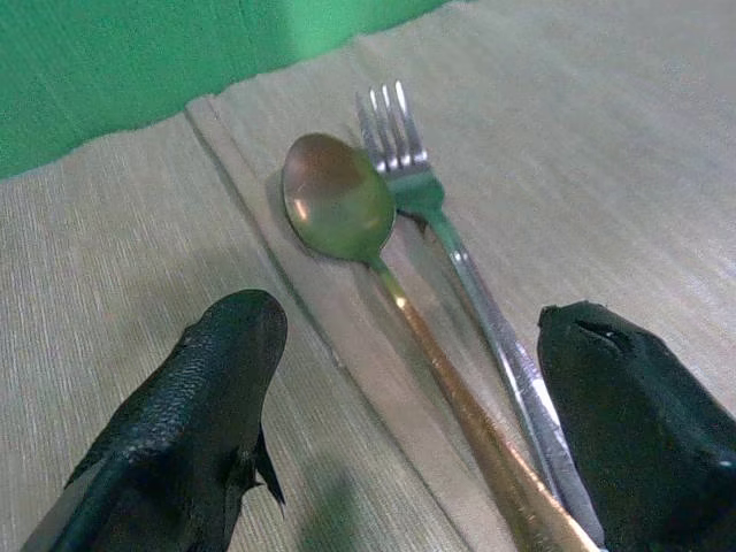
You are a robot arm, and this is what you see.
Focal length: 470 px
For this image, determine the depth of the spoon located at x=339, y=200. Use millimetres. Answer: 188 mm
Camera distance of the fork located at x=396, y=137? Use millimetres. Answer: 219 mm
Which of the two, the surface at x=649, y=266 or the surface at x=651, y=405, is further from the camera? Answer: The surface at x=649, y=266
